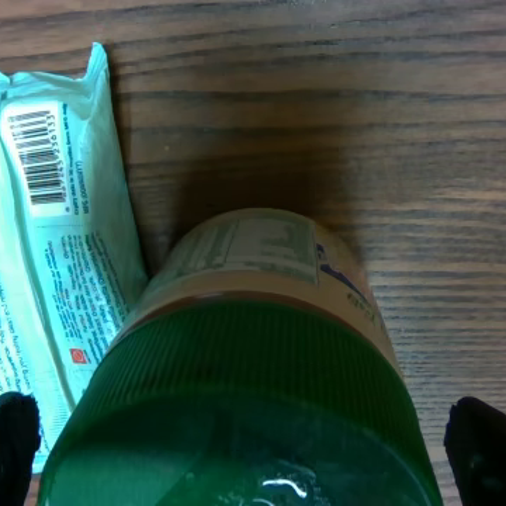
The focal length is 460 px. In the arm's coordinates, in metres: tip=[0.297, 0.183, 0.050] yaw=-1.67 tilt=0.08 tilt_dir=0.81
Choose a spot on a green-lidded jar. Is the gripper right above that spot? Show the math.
Green-lidded jar: at (243, 409)
Spot straight below the gripper: (256, 292)
Gap right in the picture ≈ 0.001 m
Gap up in the picture ≈ 0.026 m, ignoring height (the point only appears below the landing spot because of the viewpoint)
Picture right, in the arm's axes = (cos(yaw), sin(yaw)) = (cos(-1.67), sin(-1.67)) = (-0.099, -0.995)
Picture up, in the arm's axes = (-sin(yaw), cos(yaw)) = (0.995, -0.099)
Move = gap right · picture right + gap up · picture up = 0.001 · (-0.099, -0.995) + 0.026 · (0.995, -0.099) = (0.026, -0.004) m
New position = tip + move = (0.297, 0.183) + (0.026, -0.004) = (0.323, 0.179) m
Length of the move = √(0.026² + (-0.004)²) = 0.026 m
Lined up (within 0.02 m)? 0.026 ≥ 0.02, so no
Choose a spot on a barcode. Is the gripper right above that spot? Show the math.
Barcode: at (34, 127)
Spot straight below the gripper: (256, 292)
Gap right in the picture ≈ -0.058 m
Gap up in the picture ≈ 0.054 m
Picture right, in the arm's axes = (cos(yaw), sin(yaw)) = (cos(-1.67), sin(-1.67)) = (-0.099, -0.995)
Picture up, in the arm's axes = (-sin(yaw), cos(yaw)) = (0.995, -0.099)
Move = gap right · picture right + gap up · picture up = -0.058 · (-0.099, -0.995) + 0.054 · (0.995, -0.099) = (0.059, 0.052) m
New position = tip + move = (0.297, 0.183) + (0.059, 0.052) = (0.356, 0.235) m
Length of the move = √(0.059² + 0.052²) = 0.079 m
Lined up (within 0.02 m)? 0.079 ≥ 0.02, so no
